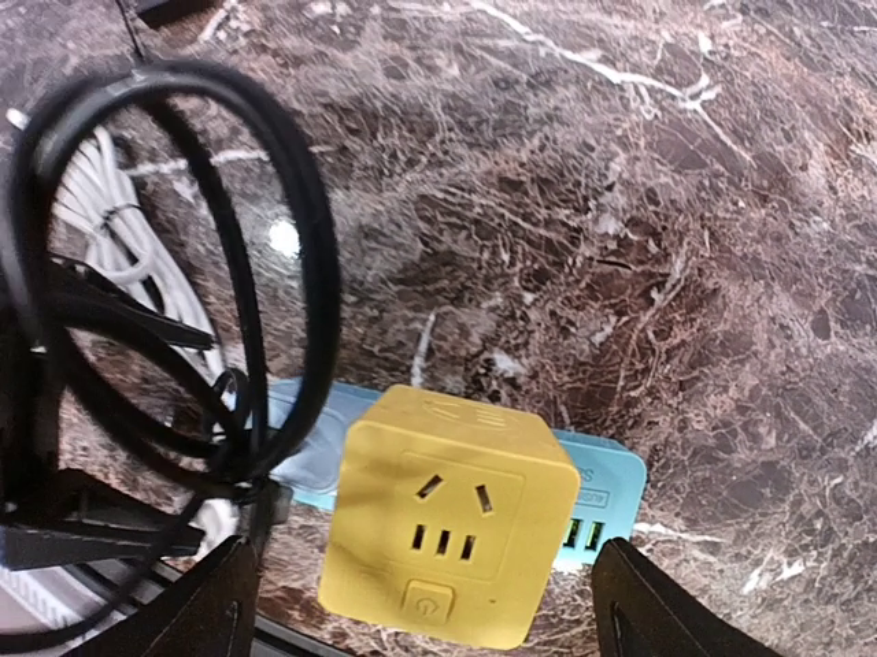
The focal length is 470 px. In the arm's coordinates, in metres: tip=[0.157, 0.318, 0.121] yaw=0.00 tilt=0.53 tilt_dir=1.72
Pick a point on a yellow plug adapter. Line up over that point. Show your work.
Yellow plug adapter: at (458, 489)
Going straight down, the gripper lands at: (433, 541)
Gap right in the picture: about 0.006 m
Gap up in the picture: about 0.015 m
Picture right, in the arm's axes = (cos(yaw), sin(yaw)) = (cos(0.00), sin(0.00)) = (1.000, 0.000)
Picture up, in the arm's axes = (-sin(yaw), cos(yaw)) = (0.000, 1.000)
Move = gap right * picture right + gap up * picture up = 0.006 * (1.000, 0.000) + 0.015 * (0.000, 1.000) = (0.006, 0.015) m
Target = tip + move = (0.157, 0.318) + (0.006, 0.015) = (0.163, 0.333) m
Length of the move = sqrt(0.006^2 + 0.015^2) = 0.016 m
Lined up to begin with (within 0.02 m)? 0.016 < 0.02, so yes
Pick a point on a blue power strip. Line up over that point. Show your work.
Blue power strip: at (610, 468)
Going straight down, the gripper lands at: (433, 541)
Gap right in the picture: about 0.064 m
Gap up in the picture: about 0.004 m
Picture right, in the arm's axes = (cos(yaw), sin(yaw)) = (cos(0.00), sin(0.00)) = (1.000, 0.000)
Picture up, in the arm's axes = (-sin(yaw), cos(yaw)) = (0.000, 1.000)
Move = gap right * picture right + gap up * picture up = 0.064 * (1.000, 0.000) + 0.004 * (0.000, 1.000) = (0.064, 0.004) m
Target = tip + move = (0.157, 0.318) + (0.064, 0.004) = (0.221, 0.322) m
Length of the move = sqrt(0.064^2 + 0.004^2) = 0.064 m
Lined up to begin with (within 0.02 m)? 0.064 >= 0.02, so no
